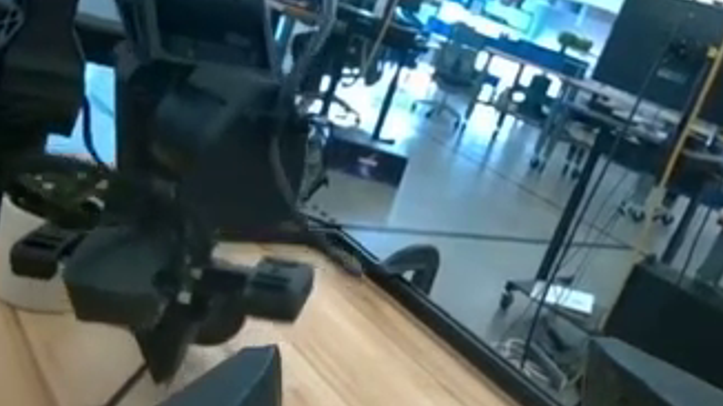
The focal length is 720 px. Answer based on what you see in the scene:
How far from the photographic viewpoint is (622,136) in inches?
120.65

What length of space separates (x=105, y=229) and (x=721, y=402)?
1.217 feet

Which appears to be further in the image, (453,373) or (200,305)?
(453,373)

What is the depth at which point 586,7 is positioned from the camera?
4780mm

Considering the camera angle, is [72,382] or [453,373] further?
[453,373]

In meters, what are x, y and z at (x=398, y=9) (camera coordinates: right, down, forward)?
(0.250, -1.295, 4.934)

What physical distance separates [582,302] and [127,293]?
3.52m

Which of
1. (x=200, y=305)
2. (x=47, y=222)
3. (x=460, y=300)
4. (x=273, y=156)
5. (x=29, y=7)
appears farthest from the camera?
(x=460, y=300)

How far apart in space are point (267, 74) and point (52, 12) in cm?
28.3

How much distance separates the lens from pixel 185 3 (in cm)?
37.8

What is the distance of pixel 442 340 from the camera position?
2.386ft

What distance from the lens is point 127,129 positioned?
0.39 metres

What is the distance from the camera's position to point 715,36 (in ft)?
9.15

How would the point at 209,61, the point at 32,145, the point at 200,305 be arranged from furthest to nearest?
the point at 32,145, the point at 200,305, the point at 209,61

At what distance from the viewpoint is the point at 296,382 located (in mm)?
563

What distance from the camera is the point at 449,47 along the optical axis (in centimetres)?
499.4

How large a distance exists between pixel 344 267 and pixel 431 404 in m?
0.27

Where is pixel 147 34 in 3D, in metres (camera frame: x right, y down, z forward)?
(-0.106, -0.083, 0.365)

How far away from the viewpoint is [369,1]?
4.92 meters

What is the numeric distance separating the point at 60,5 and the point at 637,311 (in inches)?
105.06

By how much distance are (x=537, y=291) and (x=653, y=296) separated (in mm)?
971

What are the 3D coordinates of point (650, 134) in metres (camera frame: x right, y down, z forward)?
(1.227, -0.288, 3.041)

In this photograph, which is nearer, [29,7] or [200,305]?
[200,305]
